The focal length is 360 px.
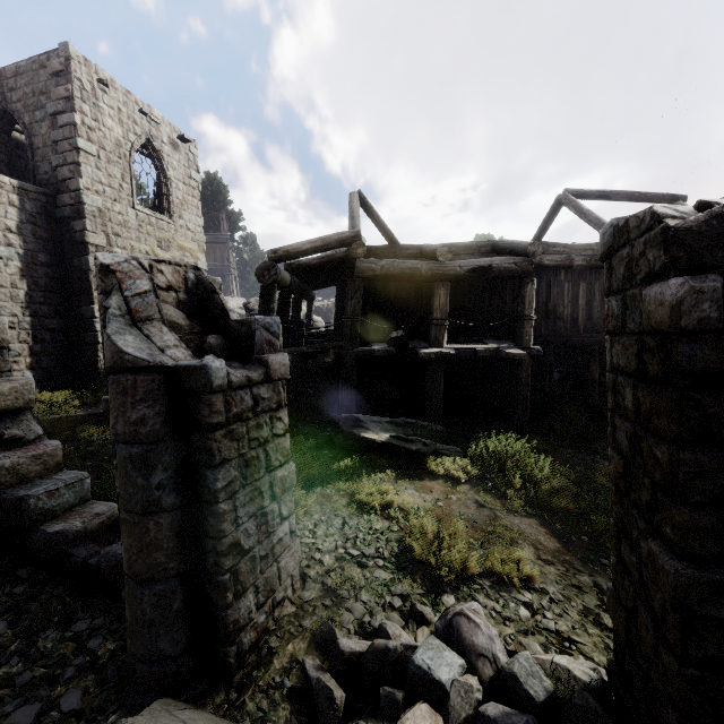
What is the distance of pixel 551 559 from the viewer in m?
5.38

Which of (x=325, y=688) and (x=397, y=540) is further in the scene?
(x=397, y=540)

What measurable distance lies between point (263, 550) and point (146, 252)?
14215 millimetres

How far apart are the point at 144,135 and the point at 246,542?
16.9 meters

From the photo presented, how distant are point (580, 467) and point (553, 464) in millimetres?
556

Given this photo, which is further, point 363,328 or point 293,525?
point 363,328

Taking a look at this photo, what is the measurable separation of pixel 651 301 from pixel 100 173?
16.1m

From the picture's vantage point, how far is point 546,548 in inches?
222

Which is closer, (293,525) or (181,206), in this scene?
(293,525)

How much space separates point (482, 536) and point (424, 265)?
6.33m

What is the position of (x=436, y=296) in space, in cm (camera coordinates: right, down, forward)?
(192, -168, 937)

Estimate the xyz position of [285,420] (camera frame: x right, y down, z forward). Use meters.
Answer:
(-0.92, 0.70, 4.36)

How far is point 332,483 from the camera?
692cm

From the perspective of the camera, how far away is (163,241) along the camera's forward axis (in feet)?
49.5

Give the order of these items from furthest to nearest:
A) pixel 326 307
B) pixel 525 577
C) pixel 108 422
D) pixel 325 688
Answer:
pixel 326 307 → pixel 525 577 → pixel 108 422 → pixel 325 688

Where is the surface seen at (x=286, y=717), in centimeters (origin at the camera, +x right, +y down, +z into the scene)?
(-65, 307, 312)

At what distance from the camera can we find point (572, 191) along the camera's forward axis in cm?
1585

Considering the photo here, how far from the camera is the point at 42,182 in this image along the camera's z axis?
12.2 m

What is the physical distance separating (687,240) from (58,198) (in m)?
16.2

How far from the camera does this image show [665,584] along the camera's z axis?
7.24 ft

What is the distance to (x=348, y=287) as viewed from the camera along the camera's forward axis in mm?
9352

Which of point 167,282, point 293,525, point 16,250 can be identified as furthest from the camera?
point 16,250

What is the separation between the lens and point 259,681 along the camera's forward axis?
3.39 meters
